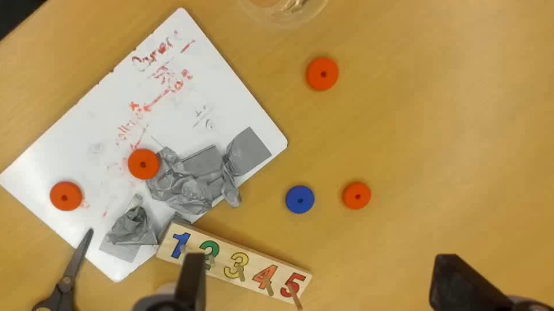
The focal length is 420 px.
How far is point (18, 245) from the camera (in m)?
0.557
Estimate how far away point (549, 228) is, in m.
0.617
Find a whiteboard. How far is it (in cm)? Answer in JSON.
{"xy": [59, 149], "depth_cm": 50.9}
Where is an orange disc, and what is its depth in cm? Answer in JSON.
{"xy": [142, 163], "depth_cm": 52.1}
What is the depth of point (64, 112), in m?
0.494
